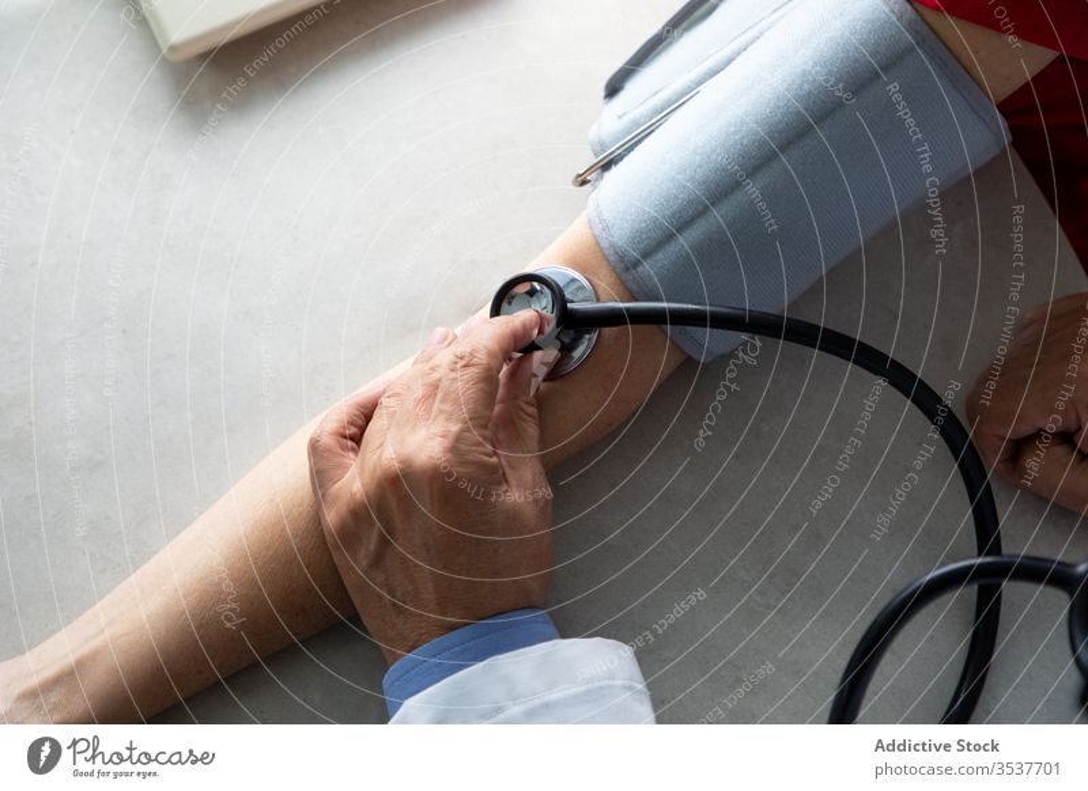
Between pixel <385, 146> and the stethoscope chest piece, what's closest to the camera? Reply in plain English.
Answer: Of pixel <385, 146> and the stethoscope chest piece, the shallower in depth is the stethoscope chest piece.
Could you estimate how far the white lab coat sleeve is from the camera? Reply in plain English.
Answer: The camera sees the white lab coat sleeve at a depth of 26.6 inches.
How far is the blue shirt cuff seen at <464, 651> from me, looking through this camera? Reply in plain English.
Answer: The camera depth at the blue shirt cuff seen at <464, 651> is 27.0 inches.
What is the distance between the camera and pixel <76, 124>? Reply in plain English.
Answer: The estimated depth of pixel <76, 124> from the camera is 31.2 inches.
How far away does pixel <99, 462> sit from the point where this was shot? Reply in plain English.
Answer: The z-distance from the camera to pixel <99, 462> is 30.0 inches.
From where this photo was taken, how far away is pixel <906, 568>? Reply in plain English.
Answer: Along the camera's viewing axis, pixel <906, 568> is 29.7 inches out.
